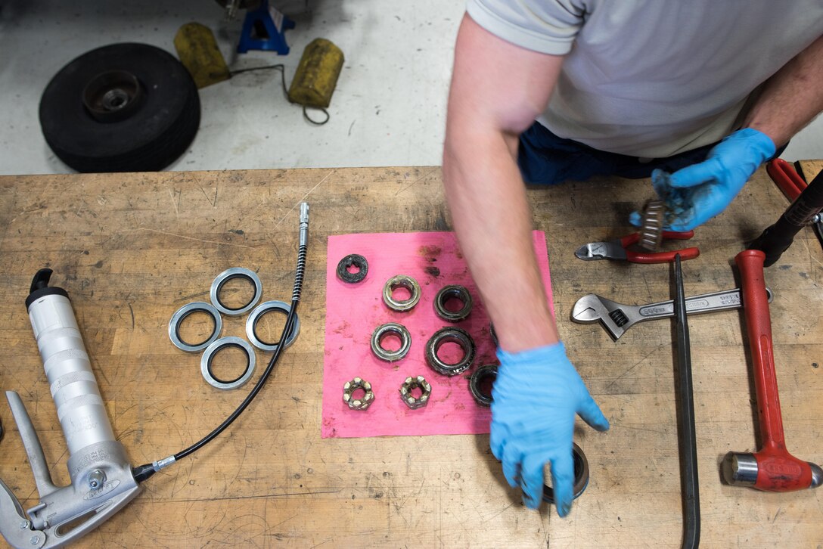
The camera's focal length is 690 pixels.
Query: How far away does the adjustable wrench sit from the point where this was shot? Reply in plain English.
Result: 926 mm or so.
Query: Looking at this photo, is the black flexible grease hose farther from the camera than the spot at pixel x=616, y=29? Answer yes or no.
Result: yes
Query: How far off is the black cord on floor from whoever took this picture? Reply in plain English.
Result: 1629 mm or so.
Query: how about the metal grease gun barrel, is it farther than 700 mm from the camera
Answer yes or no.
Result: yes
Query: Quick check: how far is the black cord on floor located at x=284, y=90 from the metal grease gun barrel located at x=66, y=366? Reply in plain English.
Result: 944 mm
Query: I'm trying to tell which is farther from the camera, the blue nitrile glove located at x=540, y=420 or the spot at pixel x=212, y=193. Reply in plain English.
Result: The spot at pixel x=212, y=193 is farther.
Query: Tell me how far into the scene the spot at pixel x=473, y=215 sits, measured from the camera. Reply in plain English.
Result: 797 mm from the camera.
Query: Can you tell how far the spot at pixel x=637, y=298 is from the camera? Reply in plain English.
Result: Its depth is about 946 mm.
